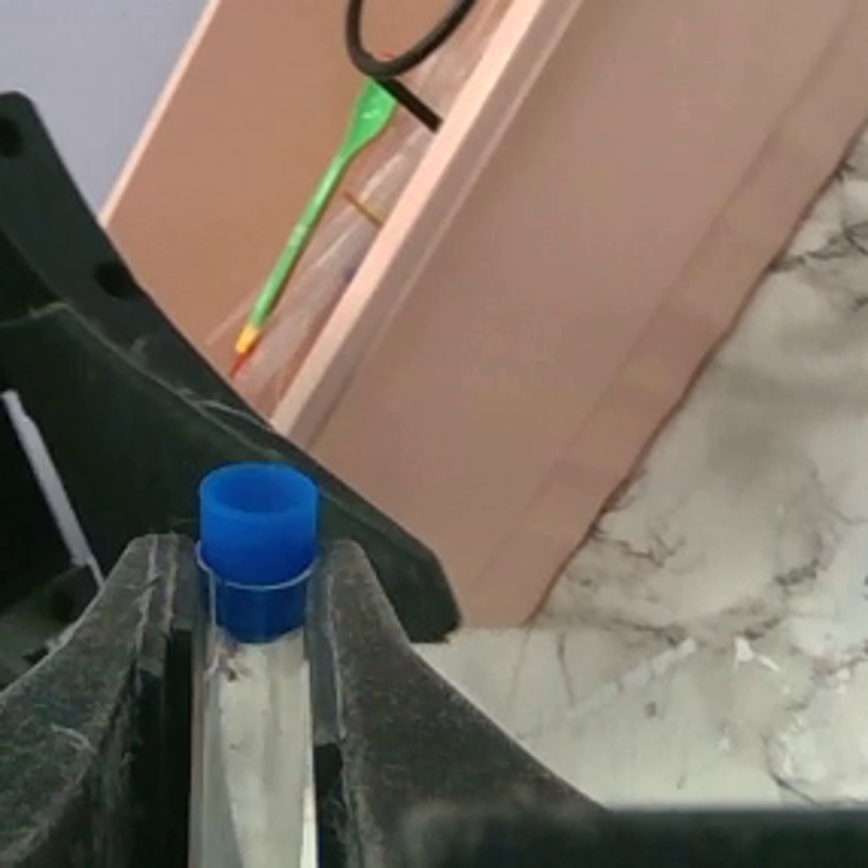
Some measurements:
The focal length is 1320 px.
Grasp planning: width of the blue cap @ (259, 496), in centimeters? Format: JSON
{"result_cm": 1.2}
